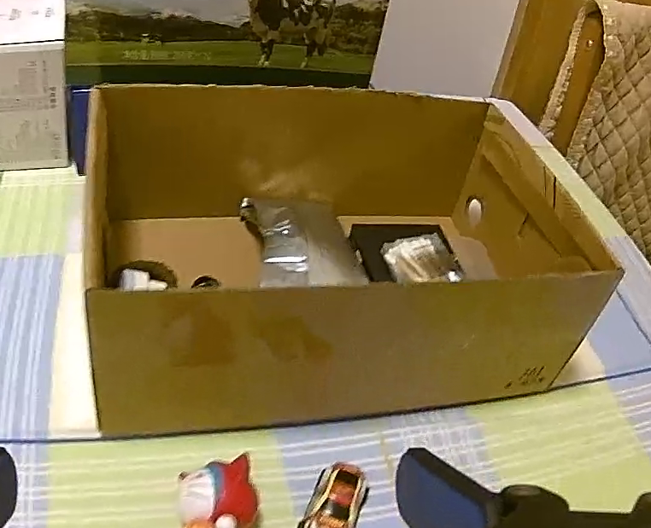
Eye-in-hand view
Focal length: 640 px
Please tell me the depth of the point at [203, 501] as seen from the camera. I'd estimate 31.8 centimeters.
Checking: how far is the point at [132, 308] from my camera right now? It's roughly 30.0 centimeters from the lens.
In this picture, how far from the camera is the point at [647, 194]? That's 95.2 centimeters.
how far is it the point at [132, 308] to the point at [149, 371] That's roughly 5.2 centimeters.
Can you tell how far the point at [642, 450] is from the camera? The point at [642, 450] sits about 45.5 centimeters away.
